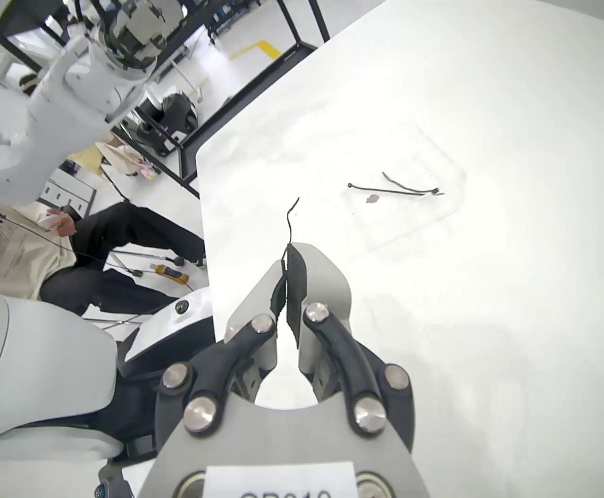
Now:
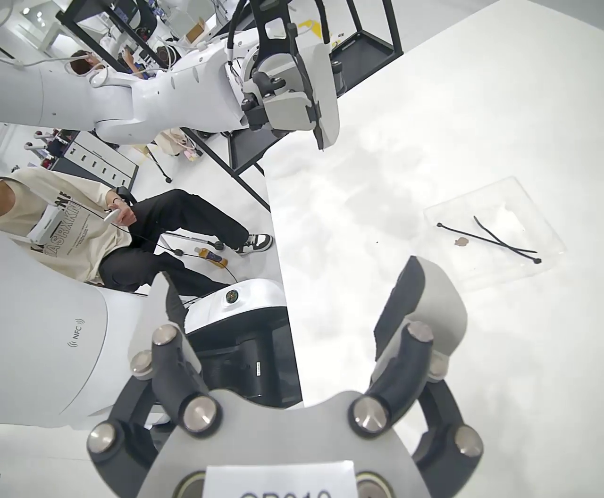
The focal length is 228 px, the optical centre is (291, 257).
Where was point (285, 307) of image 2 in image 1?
hidden
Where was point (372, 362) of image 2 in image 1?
[287, 337]
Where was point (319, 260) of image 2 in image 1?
[241, 241]
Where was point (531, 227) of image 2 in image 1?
[437, 171]
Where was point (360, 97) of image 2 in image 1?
[286, 85]
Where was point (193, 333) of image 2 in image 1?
[143, 353]
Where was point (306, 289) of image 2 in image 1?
[227, 274]
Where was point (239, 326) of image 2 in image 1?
[193, 339]
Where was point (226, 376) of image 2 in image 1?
hidden
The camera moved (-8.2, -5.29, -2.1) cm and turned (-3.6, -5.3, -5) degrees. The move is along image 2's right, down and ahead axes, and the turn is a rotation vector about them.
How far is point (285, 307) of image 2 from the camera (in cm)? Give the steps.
Match in image 1: hidden, so can't triangulate
Estimated depth ≈ 76.2 cm
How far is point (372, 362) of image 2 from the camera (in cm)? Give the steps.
Match in image 1: (287, 337)
Lens distortion: small
Without the rotation = (287, 337) rotated by (3.6, 5.3, 5) degrees = (302, 322)
Shift in x = 302 - 372 = -70 px
Pixels from centre = 302 - 291 = 11 px
Depth = (focal length · move right - pixels from centre · move ahead) / shift = (228 · (-8.2) - 11 · (-2.1)) / (-70) = (-1869.6 - (-23.1)) / (-70) = -1846.5 / (-70) = 26.4 cm
